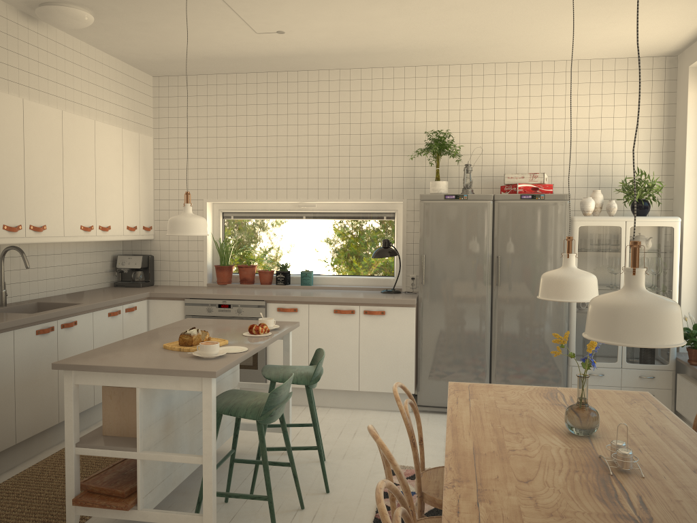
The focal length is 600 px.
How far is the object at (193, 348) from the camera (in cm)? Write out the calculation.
Edges: (164, 348), (228, 342)
Physical span: about 33.9 cm
Apparent span = sqrt((228 - 164)^2 + (348 - 342)^2) = 64 px
Distance = focal length * physical span / apparent span = 600 * 33.9 / 64 = 317.8 cm
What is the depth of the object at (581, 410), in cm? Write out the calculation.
Edges: (568, 332), (566, 426)
Physical span: about 33.6 cm
Apparent span = sqrt((568 - 566)^2 + (426 - 332)^2) = 94 px
Distance = focal length * physical span / apparent span = 600 * 33.6 / 94 = 214.5 cm
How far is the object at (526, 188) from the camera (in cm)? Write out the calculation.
Edges: (500, 188), (552, 188)
Physical span: about 42.6 cm
Apparent span = 552 - 500 = 52 px
Distance = focal length * physical span / apparent span = 600 * 42.6 / 52 = 491.5 cm
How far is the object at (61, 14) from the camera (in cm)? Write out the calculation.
Edges: (35, 13), (94, 20)
Physical span: about 38.9 cm
Apparent span = sqrt((94 - 35)^2 + (20 - 13)^2) = 59 px
Distance = focal length * physical span / apparent span = 600 * 38.9 / 59 = 395.6 cm
